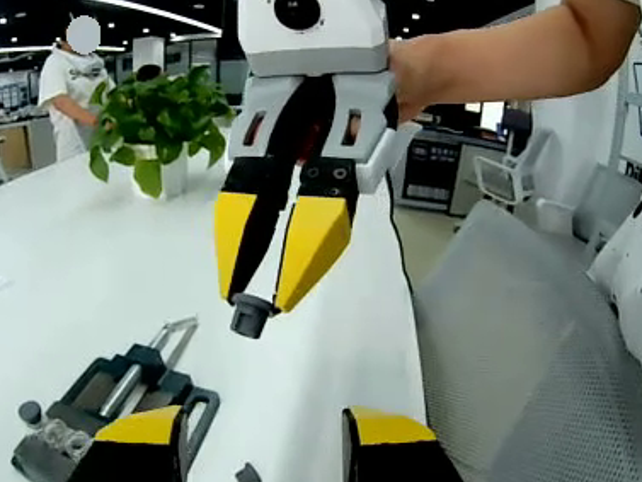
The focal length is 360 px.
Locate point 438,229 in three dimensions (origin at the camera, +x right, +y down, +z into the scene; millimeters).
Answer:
(911, -96, 2673)

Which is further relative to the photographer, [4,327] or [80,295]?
[80,295]

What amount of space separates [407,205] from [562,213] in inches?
56.75

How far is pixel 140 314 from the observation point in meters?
0.38

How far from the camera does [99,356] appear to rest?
30.6cm

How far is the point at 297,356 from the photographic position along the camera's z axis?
35.6 cm

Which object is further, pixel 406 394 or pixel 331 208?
pixel 406 394

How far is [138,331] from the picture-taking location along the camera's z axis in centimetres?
35.4

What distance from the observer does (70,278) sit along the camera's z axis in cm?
42.7

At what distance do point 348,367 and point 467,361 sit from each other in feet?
0.40

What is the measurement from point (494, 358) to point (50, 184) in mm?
1142

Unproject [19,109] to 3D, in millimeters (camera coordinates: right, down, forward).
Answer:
(-4859, -2313, 4106)

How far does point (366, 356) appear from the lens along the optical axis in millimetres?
367

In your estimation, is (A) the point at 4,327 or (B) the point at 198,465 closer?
(B) the point at 198,465

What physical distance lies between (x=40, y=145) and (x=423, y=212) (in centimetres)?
500.7

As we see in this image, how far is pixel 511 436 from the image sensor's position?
22.2 cm

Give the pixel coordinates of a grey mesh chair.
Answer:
(533, 353)

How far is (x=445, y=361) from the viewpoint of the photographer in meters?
0.35
